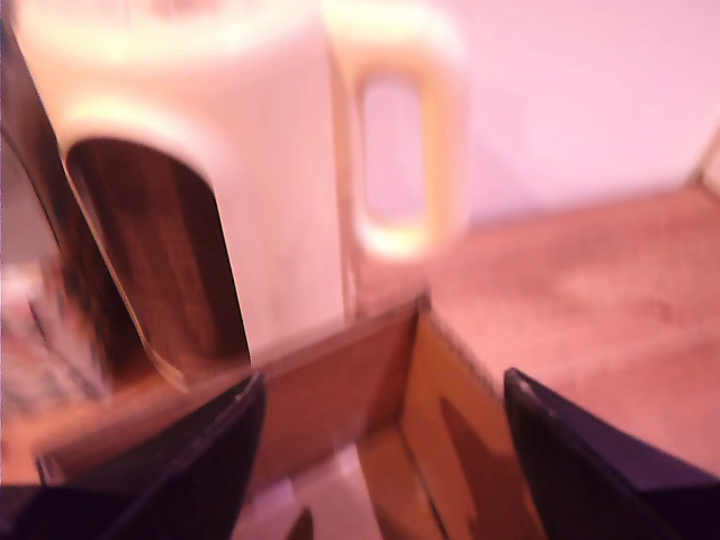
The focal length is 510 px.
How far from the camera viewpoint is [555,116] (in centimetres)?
44.8

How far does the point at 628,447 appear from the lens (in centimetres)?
8.6

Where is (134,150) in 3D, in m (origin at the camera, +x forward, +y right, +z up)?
(0.213, -0.096, 0.052)

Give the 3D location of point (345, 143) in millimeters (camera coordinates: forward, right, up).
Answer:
(263, -9, 68)

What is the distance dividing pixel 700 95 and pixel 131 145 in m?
0.51

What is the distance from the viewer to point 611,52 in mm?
416

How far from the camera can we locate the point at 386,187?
17.41 inches

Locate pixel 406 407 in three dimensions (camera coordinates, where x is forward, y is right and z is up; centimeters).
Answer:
(27.1, 2.3, -7.1)

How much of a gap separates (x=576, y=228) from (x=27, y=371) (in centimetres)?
47.0

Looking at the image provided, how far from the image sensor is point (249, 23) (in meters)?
0.20

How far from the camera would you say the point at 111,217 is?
0.24 meters

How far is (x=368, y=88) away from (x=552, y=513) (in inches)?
8.09

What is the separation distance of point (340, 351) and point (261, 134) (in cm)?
10.1

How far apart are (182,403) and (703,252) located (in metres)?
0.49

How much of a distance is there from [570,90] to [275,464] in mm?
378

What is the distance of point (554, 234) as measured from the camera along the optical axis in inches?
19.45

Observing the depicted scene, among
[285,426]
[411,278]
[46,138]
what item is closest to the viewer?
[285,426]

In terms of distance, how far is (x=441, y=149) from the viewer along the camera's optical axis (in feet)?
0.83

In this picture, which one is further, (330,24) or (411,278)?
(411,278)

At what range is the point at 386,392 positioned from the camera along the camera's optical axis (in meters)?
0.26

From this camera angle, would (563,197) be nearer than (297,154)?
No

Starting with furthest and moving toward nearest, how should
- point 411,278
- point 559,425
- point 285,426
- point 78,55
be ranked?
point 411,278 > point 285,426 > point 78,55 > point 559,425

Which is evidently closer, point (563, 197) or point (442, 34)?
point (442, 34)
